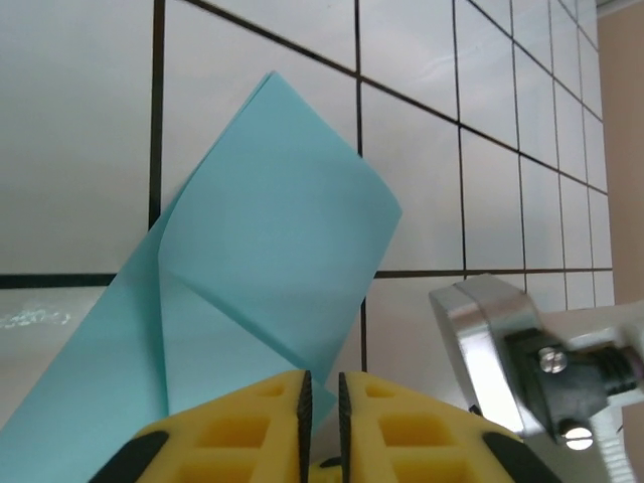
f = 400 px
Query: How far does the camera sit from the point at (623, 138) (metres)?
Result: 0.556
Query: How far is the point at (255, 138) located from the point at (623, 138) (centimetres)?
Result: 61.3
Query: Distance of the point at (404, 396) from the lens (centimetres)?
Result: 7.6
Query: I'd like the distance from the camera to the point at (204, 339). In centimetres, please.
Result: 13.8
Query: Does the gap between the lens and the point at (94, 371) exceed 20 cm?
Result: no
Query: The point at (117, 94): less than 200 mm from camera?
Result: yes
